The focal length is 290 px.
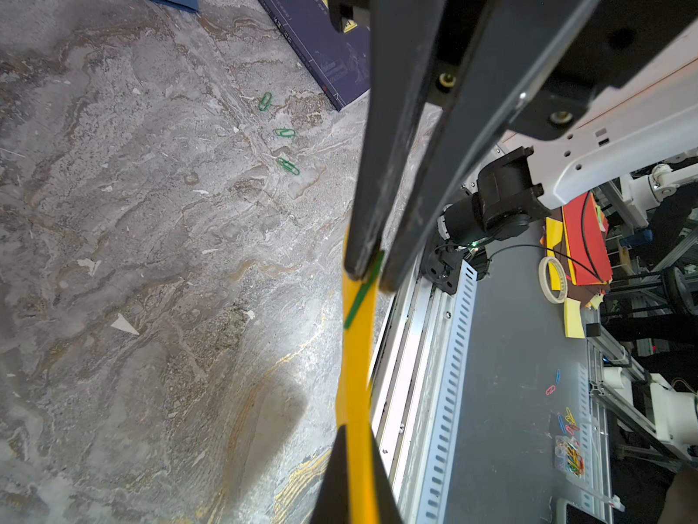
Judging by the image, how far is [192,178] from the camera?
0.904ft

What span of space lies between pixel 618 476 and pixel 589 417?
0.667ft

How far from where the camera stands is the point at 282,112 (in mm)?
349

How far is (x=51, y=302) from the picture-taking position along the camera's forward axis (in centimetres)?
20.4

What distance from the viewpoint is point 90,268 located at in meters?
0.22

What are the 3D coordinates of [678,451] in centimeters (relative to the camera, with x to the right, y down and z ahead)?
(76.0, 40.8, 65.0)

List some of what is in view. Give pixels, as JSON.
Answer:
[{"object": "green paperclip", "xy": [362, 294]}]

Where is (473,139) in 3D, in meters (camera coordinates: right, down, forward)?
(0.027, -0.025, 0.063)

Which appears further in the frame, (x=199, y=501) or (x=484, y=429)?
(x=484, y=429)

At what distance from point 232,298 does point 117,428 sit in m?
0.11

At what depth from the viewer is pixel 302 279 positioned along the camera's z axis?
308mm

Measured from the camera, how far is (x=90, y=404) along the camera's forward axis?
0.660ft

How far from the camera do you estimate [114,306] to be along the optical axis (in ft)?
0.73

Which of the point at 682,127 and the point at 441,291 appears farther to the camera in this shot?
the point at 441,291

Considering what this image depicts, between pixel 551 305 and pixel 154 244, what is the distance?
26.10 inches

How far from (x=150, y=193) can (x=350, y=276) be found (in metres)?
0.25

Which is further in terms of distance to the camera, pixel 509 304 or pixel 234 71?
pixel 509 304

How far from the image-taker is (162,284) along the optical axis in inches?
9.51
